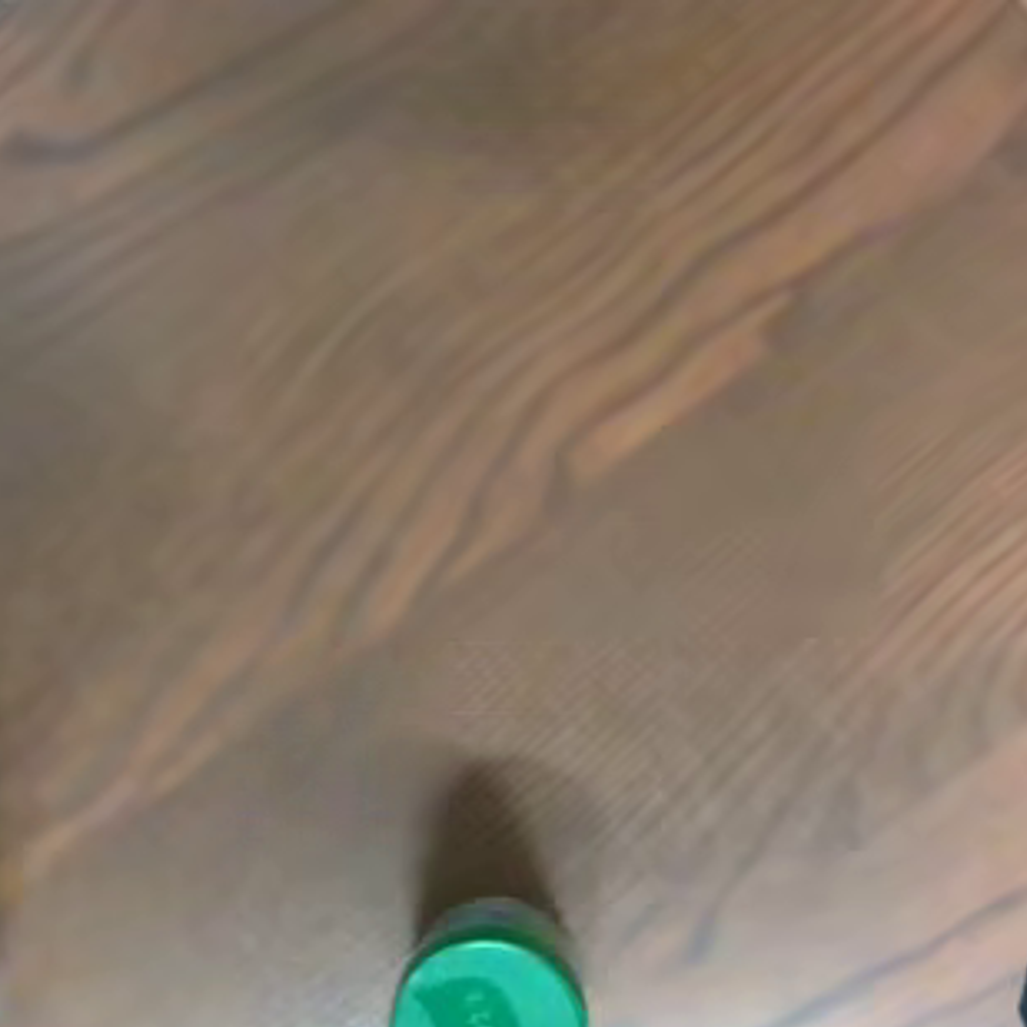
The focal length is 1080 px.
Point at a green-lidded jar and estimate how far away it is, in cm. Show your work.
Location: (490, 1018)
Opposite edges: (393, 1020), (586, 1020)
Size in the image = 586 - 393 = 193 px
Real size ≈ 6.3 cm
Depth = focal length × real size / size in the image = 1080 × 6.3 / 193 = 35.3 cm
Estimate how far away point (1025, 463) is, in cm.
43.7
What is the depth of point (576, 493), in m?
0.453
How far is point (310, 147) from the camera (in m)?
0.480
